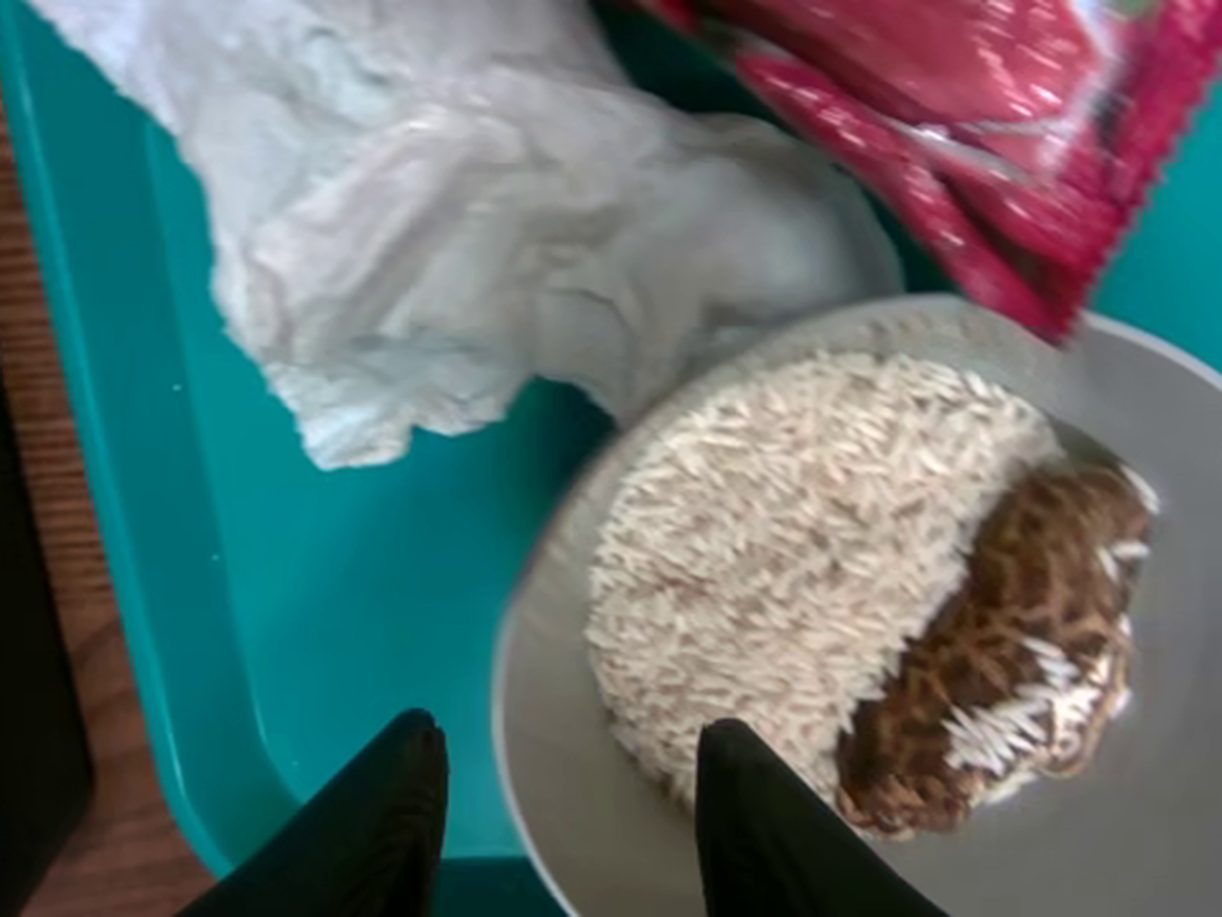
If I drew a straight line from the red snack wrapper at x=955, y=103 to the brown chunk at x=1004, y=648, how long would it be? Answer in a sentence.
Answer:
The red snack wrapper and the brown chunk are 81 mm apart.
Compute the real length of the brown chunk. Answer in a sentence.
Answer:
The actual length of the brown chunk is close to 69 mm.
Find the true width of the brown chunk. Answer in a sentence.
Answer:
The physical width of the brown chunk comes out to 32 mm.
